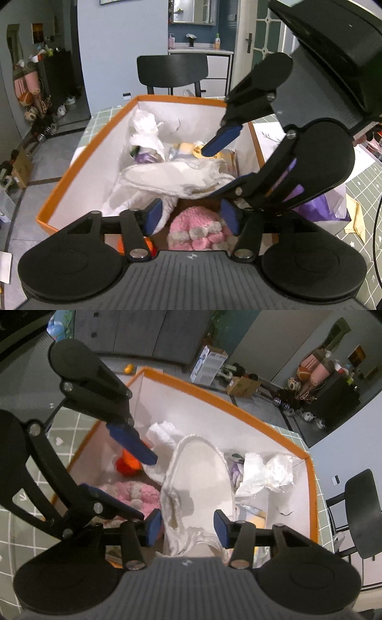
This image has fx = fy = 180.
depth at the orange-rimmed box at column 79, row 162 (cm): 19
the yellow packet at column 191, row 148 ↔ the spot at pixel column 59, row 68 distance (cm): 307
farther from viewpoint the yellow packet at column 191, row 148 vs the spot at pixel column 284, row 238: yellow packet at column 191, row 148
the spot at pixel column 167, row 50 depth estimate (cm): 155
